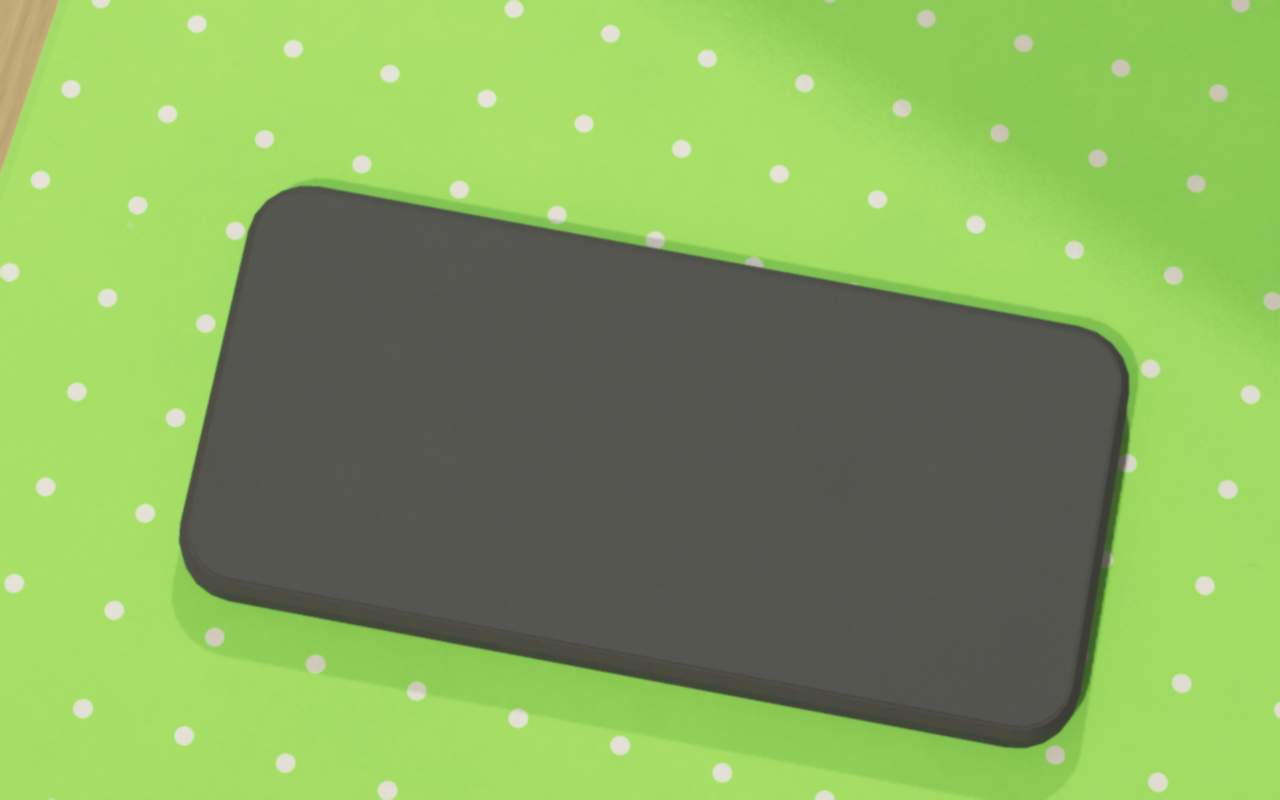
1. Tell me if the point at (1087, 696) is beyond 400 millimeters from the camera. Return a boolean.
True
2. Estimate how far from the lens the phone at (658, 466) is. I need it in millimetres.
~694 millimeters.
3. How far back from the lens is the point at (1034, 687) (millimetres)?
~684 millimeters.
